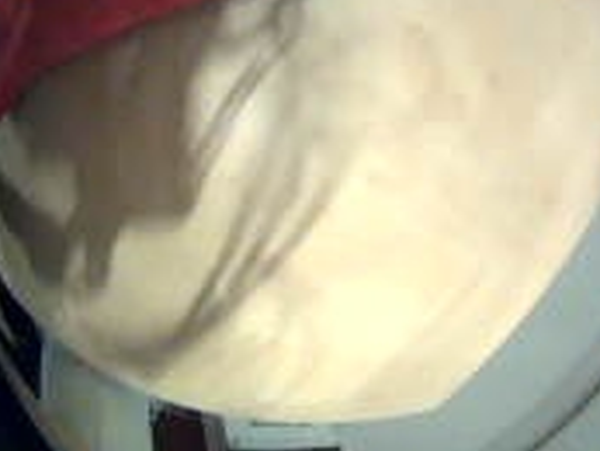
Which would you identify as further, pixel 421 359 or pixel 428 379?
pixel 428 379

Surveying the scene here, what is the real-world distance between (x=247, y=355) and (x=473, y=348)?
0.204 metres

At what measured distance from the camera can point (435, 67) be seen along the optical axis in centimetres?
7.6

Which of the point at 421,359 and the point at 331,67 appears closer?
the point at 331,67

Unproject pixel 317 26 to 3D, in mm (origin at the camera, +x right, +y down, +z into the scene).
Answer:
(0, -60, 68)

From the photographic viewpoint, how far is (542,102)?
0.087 meters

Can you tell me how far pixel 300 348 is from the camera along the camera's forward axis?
0.480ft

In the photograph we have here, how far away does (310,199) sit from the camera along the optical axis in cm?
10.0

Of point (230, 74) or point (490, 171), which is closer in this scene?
point (230, 74)

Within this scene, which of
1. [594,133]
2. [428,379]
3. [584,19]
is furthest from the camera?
[428,379]

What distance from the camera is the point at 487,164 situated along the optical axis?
0.339 feet

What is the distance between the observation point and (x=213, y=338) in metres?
0.132

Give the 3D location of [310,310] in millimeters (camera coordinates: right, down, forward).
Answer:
(3, 41, 132)

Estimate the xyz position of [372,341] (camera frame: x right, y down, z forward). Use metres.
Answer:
(0.039, 0.073, 0.157)

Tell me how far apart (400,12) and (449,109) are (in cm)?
4.5

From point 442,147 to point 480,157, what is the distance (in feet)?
0.086

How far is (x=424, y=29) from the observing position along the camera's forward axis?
68 mm

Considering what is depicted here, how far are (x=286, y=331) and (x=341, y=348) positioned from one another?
0.039 meters

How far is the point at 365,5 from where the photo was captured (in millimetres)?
64

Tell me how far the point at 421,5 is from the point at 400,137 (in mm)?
52

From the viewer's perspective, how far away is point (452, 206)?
0.113 meters

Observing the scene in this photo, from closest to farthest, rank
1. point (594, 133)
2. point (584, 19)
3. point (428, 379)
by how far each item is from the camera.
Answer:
point (584, 19)
point (594, 133)
point (428, 379)

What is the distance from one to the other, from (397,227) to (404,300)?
53mm
